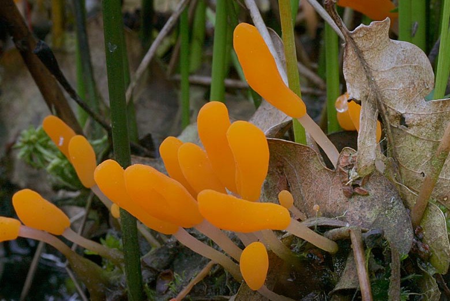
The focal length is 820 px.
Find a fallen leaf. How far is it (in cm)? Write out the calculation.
Position in the image: (331, 192)
Opposite edges: (270, 159), (412, 229)
Apparent size = √((412 - 270)² + (229 - 159)²) = 158 px
True size ≈ 2.3 cm
Depth = focal length · true size / apparent size = 820 · 2.3 / 158 = 11.9 cm
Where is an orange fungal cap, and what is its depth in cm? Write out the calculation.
Position in the image: (264, 71)
Opposite edges: (236, 26), (295, 116)
Apparent size = √((295 - 236)² + (116 - 26)²) = 108 px
True size ≈ 1.4 cm
Depth = focal length · true size / apparent size = 820 · 1.4 / 108 = 10.6 cm
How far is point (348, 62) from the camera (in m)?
0.115
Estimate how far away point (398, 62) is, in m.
0.117
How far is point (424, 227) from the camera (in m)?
0.111
